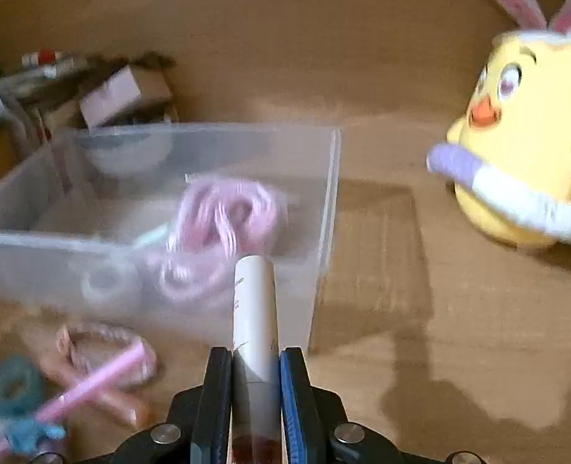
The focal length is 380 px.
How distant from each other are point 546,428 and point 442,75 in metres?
0.32

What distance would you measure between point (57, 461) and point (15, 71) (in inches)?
21.09

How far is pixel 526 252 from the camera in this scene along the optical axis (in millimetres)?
282

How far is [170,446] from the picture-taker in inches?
2.61

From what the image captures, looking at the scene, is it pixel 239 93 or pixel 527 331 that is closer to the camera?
pixel 527 331

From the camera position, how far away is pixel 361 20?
0.33 metres

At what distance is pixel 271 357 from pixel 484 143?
23.0 centimetres

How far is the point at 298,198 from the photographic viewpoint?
12.70 inches

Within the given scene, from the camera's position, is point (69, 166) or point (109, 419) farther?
point (69, 166)

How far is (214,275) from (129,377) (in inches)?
3.34

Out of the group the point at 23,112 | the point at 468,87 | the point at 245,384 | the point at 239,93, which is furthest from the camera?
the point at 239,93

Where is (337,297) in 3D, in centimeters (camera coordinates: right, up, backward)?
(3.5, -4.3, -24.9)

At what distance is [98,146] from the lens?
325mm

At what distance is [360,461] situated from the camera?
6.5cm

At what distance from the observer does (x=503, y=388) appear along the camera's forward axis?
18.6 centimetres

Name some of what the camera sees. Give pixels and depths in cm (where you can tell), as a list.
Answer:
- pink pen (85, 394): 14.8 cm
- clear plastic bin (160, 221)
- yellow plush chick (537, 147): 21.4 cm
- teal tape roll (14, 382): 17.6 cm

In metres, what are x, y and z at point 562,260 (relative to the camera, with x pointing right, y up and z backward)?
(0.246, -0.018, -0.273)

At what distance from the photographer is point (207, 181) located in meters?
0.30
